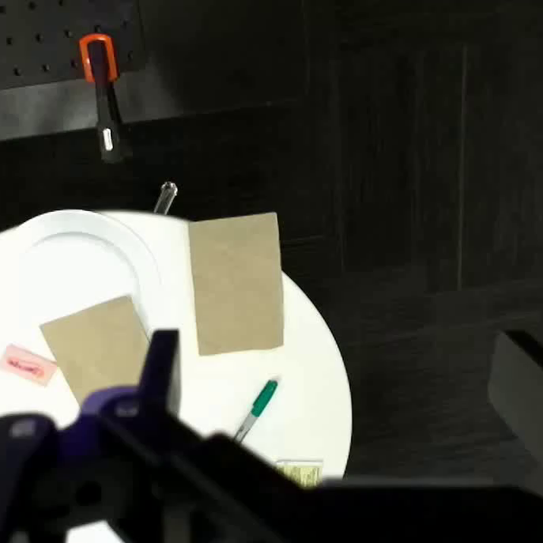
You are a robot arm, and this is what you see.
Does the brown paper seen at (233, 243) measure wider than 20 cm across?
no
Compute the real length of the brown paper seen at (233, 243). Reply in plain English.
I'd say 16.1 cm.
